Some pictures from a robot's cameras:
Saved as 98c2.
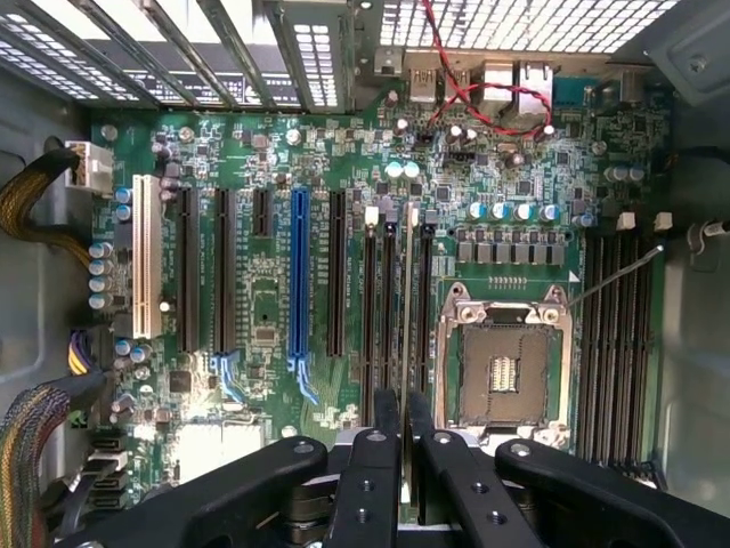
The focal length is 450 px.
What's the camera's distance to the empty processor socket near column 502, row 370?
25.5 centimeters.
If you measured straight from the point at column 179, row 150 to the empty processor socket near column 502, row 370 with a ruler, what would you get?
21.9 centimeters.
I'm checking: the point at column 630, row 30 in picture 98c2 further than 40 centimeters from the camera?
No.
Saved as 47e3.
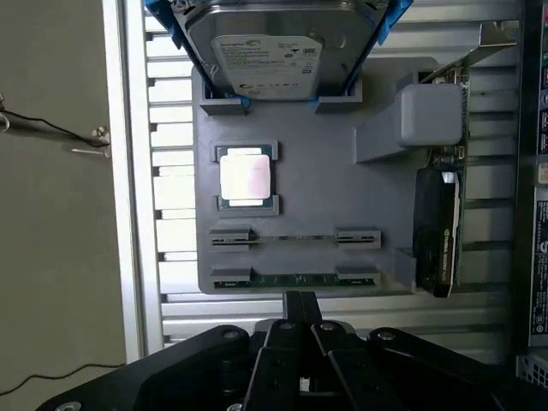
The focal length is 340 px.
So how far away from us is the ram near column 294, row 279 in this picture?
29.8 centimeters.
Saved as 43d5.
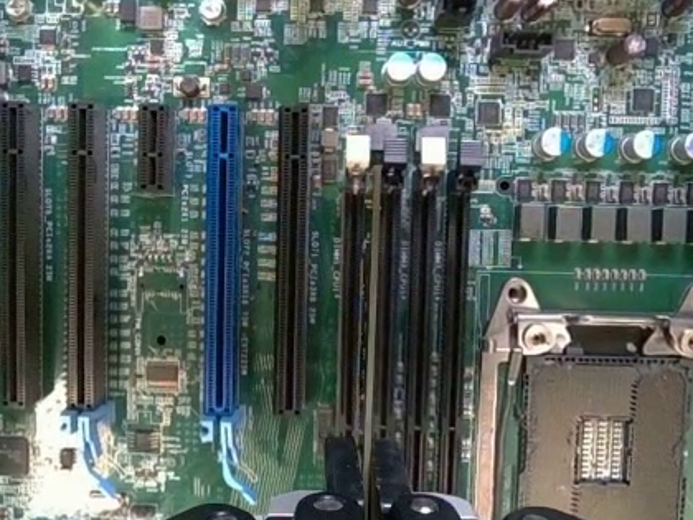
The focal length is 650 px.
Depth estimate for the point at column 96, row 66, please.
19.4 centimeters.
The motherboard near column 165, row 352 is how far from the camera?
19.7 centimeters.
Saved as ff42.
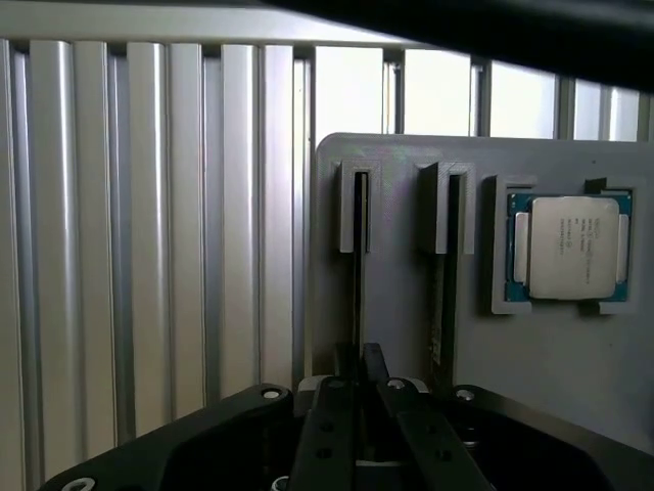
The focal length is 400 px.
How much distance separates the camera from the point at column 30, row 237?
17.4 centimeters.
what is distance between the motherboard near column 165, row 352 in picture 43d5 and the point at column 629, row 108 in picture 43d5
15.9 centimeters.
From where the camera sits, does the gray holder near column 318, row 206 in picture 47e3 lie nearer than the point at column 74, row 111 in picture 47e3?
Yes.
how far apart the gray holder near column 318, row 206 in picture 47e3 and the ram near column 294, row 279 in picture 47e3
6.8 centimeters.
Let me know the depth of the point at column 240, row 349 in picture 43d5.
19.7 centimeters.
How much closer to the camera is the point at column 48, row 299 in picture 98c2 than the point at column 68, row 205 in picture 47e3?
92.5 centimeters.
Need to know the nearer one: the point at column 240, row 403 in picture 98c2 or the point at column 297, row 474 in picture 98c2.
The point at column 297, row 474 in picture 98c2.
